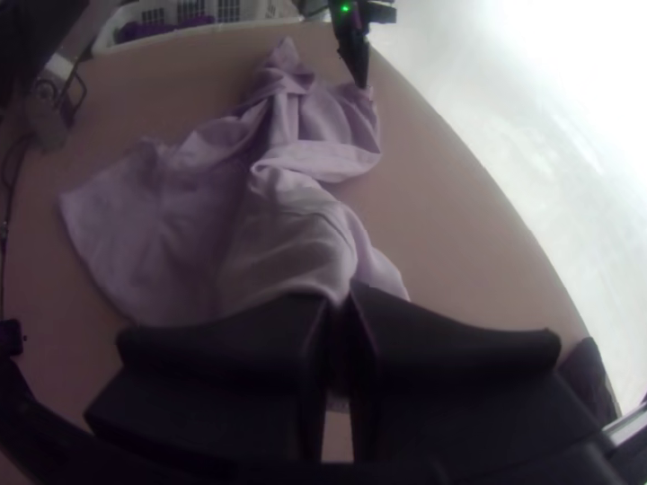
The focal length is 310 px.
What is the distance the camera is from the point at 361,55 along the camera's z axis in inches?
16.06

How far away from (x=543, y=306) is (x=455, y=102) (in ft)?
1.595

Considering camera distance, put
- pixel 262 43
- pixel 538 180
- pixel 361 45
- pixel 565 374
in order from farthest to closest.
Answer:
1. pixel 262 43
2. pixel 538 180
3. pixel 361 45
4. pixel 565 374

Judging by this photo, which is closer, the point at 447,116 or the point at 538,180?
the point at 538,180

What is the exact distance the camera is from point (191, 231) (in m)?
0.325

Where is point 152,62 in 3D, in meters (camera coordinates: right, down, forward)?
(-0.353, -0.346, 0.471)

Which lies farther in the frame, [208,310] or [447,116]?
[447,116]

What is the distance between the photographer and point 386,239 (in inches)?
14.28

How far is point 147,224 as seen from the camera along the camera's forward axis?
31.9 cm

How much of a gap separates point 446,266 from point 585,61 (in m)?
0.422

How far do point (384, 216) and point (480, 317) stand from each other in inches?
6.90

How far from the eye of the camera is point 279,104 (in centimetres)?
37.9

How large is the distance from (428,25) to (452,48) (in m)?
0.104

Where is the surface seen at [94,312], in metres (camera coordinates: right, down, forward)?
(-0.245, 0.083, 0.259)

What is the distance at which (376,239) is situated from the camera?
36.0cm

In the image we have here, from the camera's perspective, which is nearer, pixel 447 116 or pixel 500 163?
pixel 500 163

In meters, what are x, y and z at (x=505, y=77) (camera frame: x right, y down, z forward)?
(0.354, -0.312, 0.460)

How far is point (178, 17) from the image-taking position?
74.8 cm

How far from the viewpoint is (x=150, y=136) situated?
1.252ft

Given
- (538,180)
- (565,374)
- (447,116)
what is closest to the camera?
(565,374)

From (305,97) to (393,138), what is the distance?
0.151 m

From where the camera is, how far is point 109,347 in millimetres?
247

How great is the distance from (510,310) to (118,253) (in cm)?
47.9
